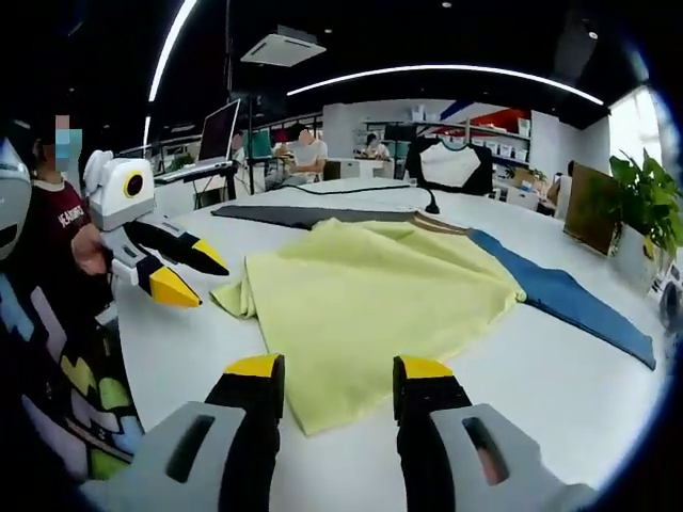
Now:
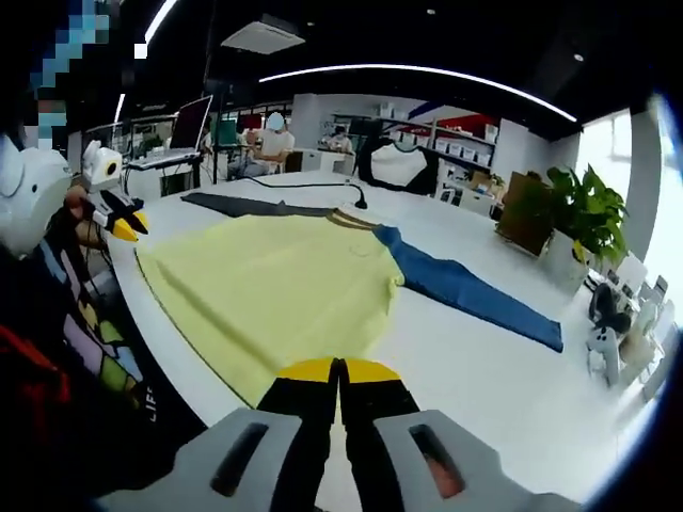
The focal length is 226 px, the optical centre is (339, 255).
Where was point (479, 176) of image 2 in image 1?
[521, 172]
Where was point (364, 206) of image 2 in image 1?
[435, 210]
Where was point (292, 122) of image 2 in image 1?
[325, 133]
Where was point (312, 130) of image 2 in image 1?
[345, 140]
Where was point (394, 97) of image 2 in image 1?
[422, 99]
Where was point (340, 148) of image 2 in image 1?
[379, 155]
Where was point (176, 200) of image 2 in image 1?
[208, 214]
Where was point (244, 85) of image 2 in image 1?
[272, 98]
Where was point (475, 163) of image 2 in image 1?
[513, 160]
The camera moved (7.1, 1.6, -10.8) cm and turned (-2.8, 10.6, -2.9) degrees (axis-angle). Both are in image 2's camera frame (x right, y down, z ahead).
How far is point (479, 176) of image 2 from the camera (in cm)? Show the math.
In image 1: (521, 172)
Lens distortion: too large to triangulate
Estimated depth ≈ 247.8 cm
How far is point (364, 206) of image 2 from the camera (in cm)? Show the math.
In image 1: (435, 210)
Lens distortion: too large to triangulate
Estimated depth ≈ 63.3 cm
